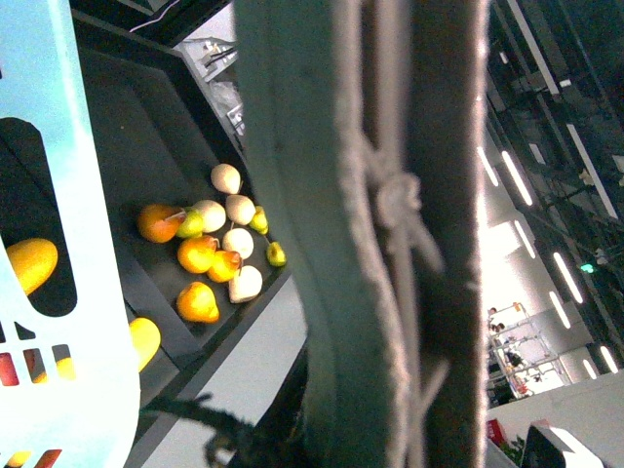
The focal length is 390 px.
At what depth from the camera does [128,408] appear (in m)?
0.207

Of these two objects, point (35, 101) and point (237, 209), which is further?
point (237, 209)

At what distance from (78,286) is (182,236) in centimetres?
57.8

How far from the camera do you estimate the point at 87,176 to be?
0.188 metres

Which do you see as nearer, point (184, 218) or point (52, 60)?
point (52, 60)

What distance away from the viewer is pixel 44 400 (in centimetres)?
21.8

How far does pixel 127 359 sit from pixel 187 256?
0.557 m

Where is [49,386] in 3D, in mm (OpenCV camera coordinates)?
(-147, 82, 215)

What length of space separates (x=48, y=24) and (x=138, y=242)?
537mm

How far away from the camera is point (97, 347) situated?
0.205 meters

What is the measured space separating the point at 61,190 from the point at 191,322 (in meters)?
0.549

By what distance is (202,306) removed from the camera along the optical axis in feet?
2.243

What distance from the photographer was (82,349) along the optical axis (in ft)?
0.679

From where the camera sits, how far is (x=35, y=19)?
172 millimetres

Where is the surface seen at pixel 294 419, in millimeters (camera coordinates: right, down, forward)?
(-4, 38, 81)

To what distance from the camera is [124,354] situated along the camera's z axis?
0.204m

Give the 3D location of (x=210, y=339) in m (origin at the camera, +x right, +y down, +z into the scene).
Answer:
(-0.188, 0.185, 0.718)

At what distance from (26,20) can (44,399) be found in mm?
194

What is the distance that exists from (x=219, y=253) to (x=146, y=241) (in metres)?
0.169

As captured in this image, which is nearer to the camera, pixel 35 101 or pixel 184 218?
pixel 35 101

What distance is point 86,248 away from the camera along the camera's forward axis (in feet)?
0.640
